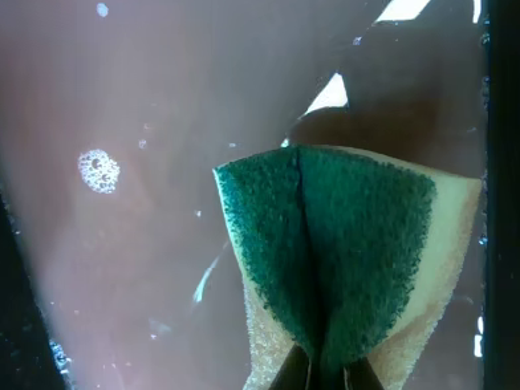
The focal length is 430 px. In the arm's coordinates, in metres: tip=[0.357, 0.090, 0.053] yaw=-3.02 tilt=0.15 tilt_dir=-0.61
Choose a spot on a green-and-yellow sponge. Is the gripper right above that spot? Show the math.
Green-and-yellow sponge: at (336, 251)
Going straight down, the gripper lands at: (324, 365)
Gap right in the picture ~ 0.002 m
Gap up in the picture ~ 0.024 m
Picture right, in the arm's axes = (cos(yaw), sin(yaw)) = (cos(-3.02), sin(-3.02)) = (-0.993, -0.121)
Picture up, in the arm's axes = (-sin(yaw), cos(yaw)) = (0.121, -0.993)
Move = gap right * picture right + gap up * picture up = 0.002 * (-0.993, -0.121) + 0.024 * (0.121, -0.993) = (0.001, -0.024) m
Goal = tip + move = (0.357, 0.090) + (0.001, -0.024) = (0.358, 0.066) m
Length of the move = sqrt(0.001**2 + (-0.024)**2) = 0.024 m
Lined up (within 0.02 m)? 0.024 >= 0.02, so no
